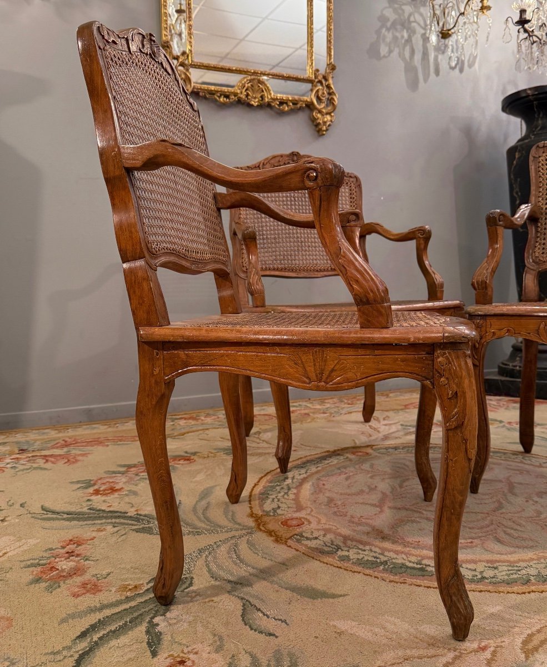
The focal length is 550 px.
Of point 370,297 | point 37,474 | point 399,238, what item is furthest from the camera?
point 399,238

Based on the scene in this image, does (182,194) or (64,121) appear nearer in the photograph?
(182,194)

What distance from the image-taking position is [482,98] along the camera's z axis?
3105 mm

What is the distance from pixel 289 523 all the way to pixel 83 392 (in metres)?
1.44

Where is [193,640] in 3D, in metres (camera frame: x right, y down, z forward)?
(-0.13, 0.48, 0.86)

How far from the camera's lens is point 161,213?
1034 millimetres

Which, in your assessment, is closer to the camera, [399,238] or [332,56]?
[399,238]

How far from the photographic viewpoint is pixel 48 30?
2.29 metres

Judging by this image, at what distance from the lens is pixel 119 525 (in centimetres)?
129

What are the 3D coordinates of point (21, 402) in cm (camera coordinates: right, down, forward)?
(-107, 29, 232)

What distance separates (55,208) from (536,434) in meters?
2.13

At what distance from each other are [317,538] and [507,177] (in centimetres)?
246

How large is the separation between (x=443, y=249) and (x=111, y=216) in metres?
1.77

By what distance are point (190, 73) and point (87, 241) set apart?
0.89 meters

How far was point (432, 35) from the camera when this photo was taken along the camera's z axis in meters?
2.96

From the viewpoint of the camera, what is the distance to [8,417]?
2303 mm

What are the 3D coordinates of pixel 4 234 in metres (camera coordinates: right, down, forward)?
(-1.12, -0.41, 2.28)

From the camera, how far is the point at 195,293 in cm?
259

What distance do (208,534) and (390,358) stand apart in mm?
670

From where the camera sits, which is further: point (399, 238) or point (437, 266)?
point (437, 266)

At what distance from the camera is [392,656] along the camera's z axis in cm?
81

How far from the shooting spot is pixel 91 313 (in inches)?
94.9

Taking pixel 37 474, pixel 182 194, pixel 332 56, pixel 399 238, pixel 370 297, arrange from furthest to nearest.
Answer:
1. pixel 332 56
2. pixel 399 238
3. pixel 37 474
4. pixel 182 194
5. pixel 370 297
